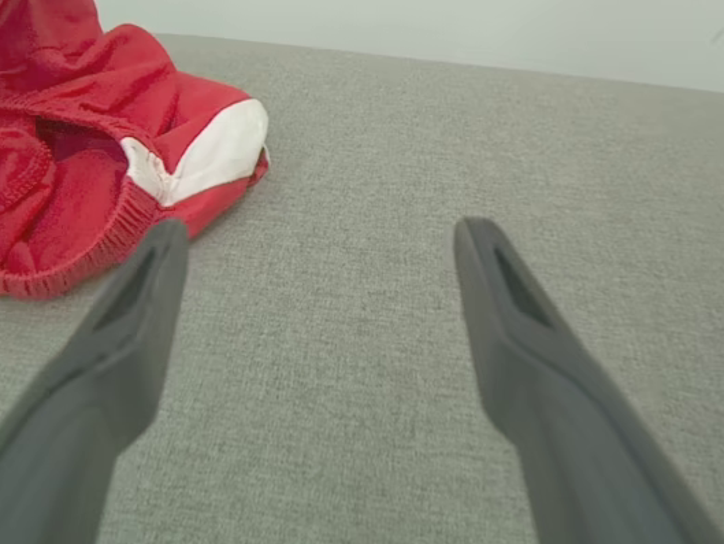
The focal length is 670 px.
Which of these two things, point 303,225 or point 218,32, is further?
point 218,32

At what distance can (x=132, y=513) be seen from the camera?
7.74 inches

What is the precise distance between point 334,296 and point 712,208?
192 millimetres

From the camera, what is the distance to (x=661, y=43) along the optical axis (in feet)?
2.06

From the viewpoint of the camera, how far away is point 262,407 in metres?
0.23

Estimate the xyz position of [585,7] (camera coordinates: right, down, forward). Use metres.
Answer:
(0.206, -0.245, 0.612)

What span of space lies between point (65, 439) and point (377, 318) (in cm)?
18.8

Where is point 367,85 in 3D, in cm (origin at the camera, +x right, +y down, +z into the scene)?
(0.3, -11.9, 41.8)

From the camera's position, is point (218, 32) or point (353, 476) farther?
point (218, 32)

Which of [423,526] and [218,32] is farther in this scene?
[218,32]

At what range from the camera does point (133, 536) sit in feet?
0.63

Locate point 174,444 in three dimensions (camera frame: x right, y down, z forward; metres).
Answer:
(-0.060, 0.055, 0.213)

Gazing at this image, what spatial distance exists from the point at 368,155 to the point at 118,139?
0.427 ft

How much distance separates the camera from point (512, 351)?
8.6 centimetres

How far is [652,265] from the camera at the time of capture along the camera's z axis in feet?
0.95

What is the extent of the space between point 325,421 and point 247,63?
0.30m

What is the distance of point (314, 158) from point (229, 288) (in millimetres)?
102

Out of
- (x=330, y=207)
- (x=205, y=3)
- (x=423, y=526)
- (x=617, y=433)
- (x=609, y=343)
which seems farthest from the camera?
(x=205, y=3)

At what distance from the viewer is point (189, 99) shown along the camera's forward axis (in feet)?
1.08

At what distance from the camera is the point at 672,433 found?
0.23m

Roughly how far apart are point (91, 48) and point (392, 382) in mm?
221

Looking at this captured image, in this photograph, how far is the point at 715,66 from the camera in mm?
636

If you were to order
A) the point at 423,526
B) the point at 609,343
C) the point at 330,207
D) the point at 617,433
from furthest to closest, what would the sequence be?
the point at 330,207
the point at 609,343
the point at 423,526
the point at 617,433
